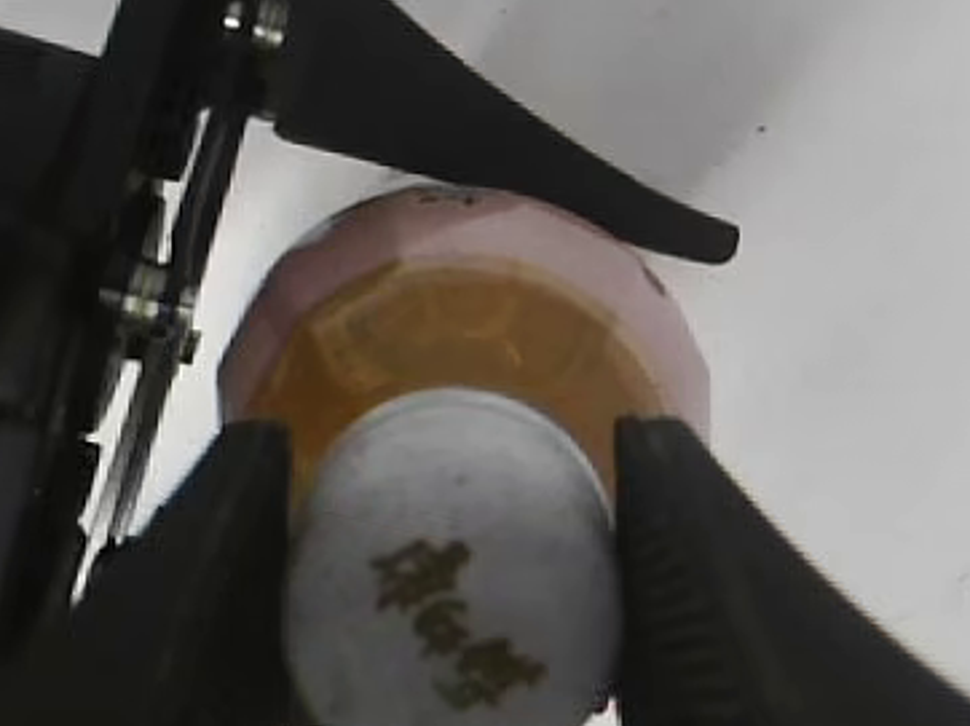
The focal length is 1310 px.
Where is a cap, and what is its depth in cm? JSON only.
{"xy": [454, 617], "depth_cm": 10.7}
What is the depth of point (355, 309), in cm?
14.5
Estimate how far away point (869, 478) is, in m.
0.340
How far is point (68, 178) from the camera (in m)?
0.149
